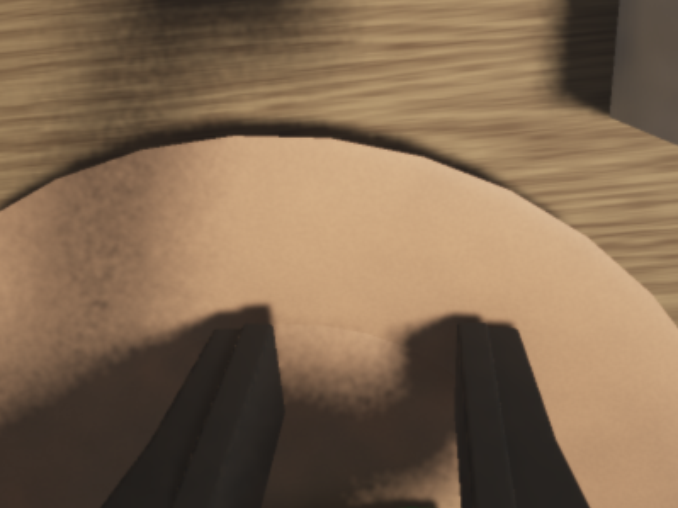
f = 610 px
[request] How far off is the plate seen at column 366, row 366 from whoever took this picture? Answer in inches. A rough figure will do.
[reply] 5 inches.
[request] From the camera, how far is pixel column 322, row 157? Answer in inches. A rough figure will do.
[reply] 4 inches.
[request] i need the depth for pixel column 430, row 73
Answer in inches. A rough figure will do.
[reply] 4 inches.
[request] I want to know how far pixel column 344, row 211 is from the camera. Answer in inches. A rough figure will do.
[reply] 4 inches.
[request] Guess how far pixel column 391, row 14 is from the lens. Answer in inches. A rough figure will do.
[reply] 4 inches.
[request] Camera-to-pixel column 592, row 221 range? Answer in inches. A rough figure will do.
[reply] 5 inches.
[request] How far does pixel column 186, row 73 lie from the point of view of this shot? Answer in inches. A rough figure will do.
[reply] 5 inches.
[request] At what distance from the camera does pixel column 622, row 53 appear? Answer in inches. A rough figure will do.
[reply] 4 inches.
